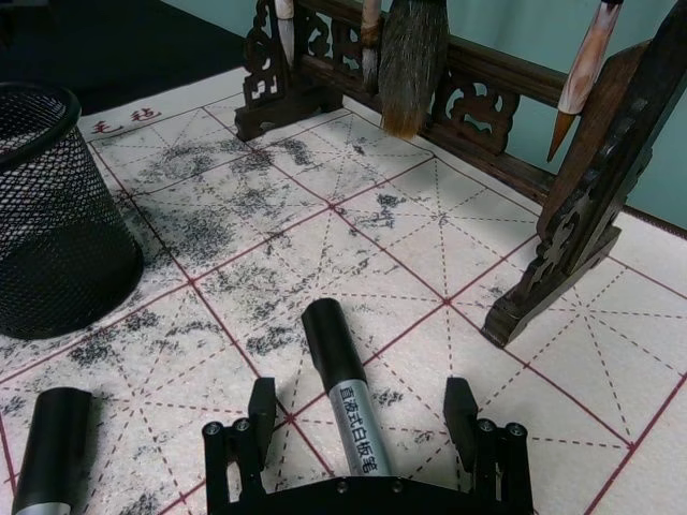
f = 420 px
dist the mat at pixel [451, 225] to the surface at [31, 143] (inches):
8.7
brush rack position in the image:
[569, 230]
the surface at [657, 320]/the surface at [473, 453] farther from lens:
surface at [657, 320]
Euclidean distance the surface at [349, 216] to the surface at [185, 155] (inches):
6.0
